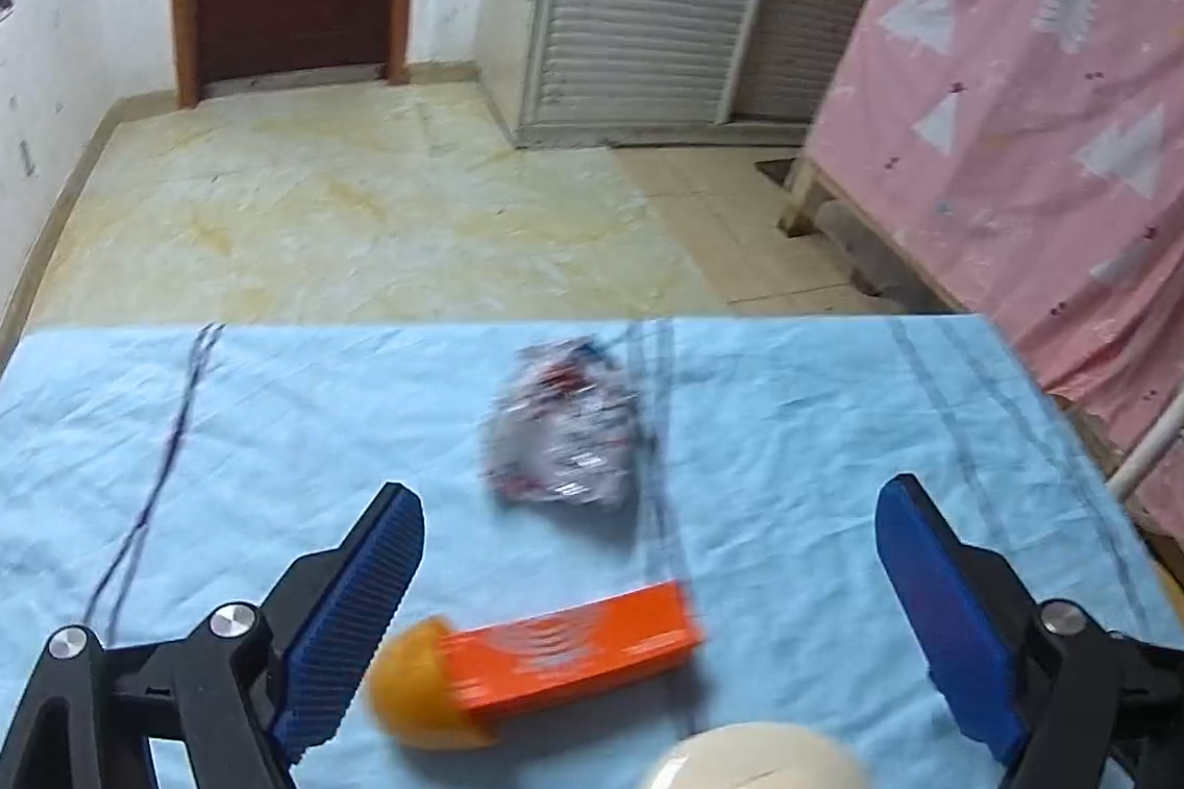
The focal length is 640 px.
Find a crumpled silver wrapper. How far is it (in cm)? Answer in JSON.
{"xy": [561, 429], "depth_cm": 23.2}
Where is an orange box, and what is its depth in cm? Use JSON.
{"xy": [574, 654], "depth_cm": 16.8}
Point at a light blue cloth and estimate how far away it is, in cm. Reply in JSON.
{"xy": [225, 445], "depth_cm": 21.3}
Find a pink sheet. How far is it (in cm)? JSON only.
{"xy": [1163, 80], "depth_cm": 93.8}
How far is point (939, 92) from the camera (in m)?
1.368
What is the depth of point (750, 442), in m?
0.279
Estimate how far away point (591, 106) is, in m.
2.002
